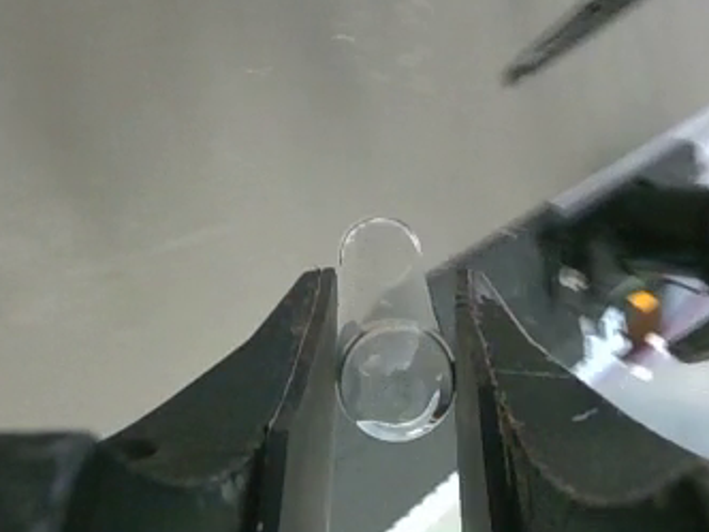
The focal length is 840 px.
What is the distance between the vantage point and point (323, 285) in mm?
137

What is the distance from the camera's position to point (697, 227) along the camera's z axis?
0.505m

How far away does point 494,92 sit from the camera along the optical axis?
0.469 metres

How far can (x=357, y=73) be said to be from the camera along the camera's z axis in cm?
39.8

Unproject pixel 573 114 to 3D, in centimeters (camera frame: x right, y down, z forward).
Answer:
(14.0, -9.7, 52.4)

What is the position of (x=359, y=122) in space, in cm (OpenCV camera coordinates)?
(0.3, -7.0, 40.4)

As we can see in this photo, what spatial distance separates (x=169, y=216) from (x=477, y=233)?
0.196 metres

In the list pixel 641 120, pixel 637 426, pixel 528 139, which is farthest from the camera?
pixel 641 120

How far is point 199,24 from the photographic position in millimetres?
338

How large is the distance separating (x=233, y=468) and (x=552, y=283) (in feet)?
1.551

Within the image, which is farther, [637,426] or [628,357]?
[628,357]

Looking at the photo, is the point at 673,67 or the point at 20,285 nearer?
the point at 20,285

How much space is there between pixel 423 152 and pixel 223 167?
0.124m

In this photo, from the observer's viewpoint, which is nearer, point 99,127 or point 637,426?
point 637,426

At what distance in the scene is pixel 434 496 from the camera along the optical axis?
0.469 metres

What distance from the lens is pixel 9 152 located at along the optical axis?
297 mm

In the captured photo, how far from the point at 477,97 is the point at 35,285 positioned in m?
0.258

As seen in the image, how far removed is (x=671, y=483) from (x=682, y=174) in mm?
626

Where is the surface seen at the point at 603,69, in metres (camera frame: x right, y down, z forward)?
(0.166, -0.131, 0.541)

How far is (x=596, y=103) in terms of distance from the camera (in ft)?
1.777

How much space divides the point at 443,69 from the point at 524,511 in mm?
392

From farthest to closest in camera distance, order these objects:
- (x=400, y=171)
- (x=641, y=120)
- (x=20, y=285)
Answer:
(x=641, y=120)
(x=400, y=171)
(x=20, y=285)

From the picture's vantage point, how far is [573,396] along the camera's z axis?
0.295 feet
